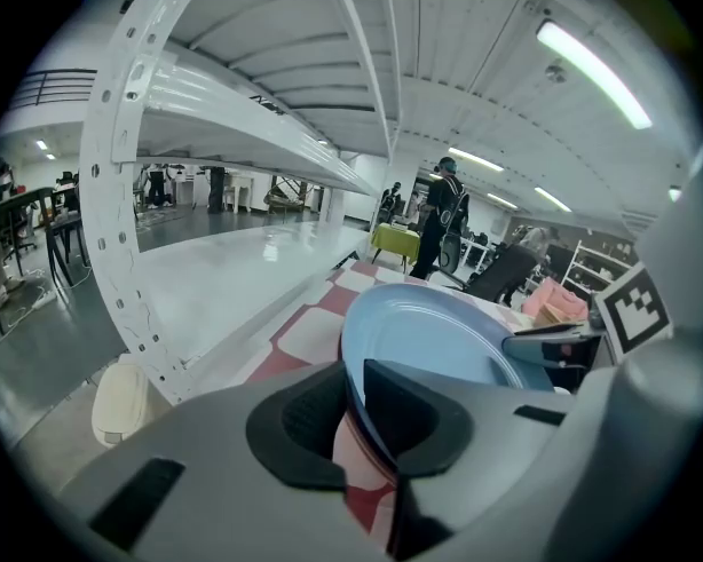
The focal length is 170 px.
Q: depth from camera for point 242,200
[A] 0.65 metres
[B] 1.40 metres
[C] 6.55 metres
[D] 3.03 metres
A: [D] 3.03 metres
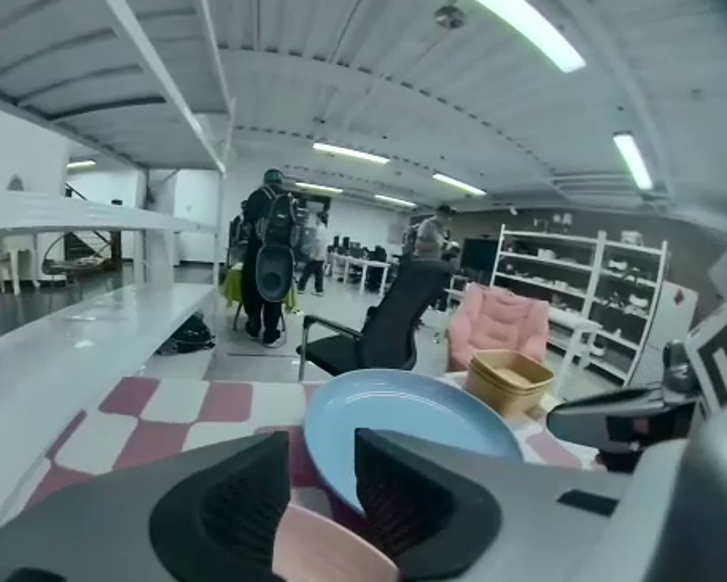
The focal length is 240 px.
Q: depth from camera for point 198,153
[A] 1.00 metres
[B] 0.63 metres
A: [A] 1.00 metres
